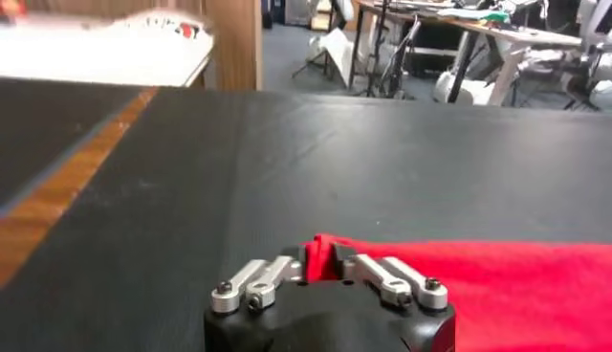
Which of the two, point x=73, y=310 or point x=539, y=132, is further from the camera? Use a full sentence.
Given point x=73, y=310 and point x=539, y=132, the farther one from the lens is point x=539, y=132.
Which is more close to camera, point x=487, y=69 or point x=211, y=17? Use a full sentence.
Checking point x=487, y=69 against point x=211, y=17, the one with less depth is point x=211, y=17.
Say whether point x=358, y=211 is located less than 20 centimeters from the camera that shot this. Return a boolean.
false
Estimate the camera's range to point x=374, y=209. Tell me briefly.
By my estimate, point x=374, y=209 is 30 centimeters from the camera.
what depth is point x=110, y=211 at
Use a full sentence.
From where the picture was taken, point x=110, y=211 is about 26 centimeters away.
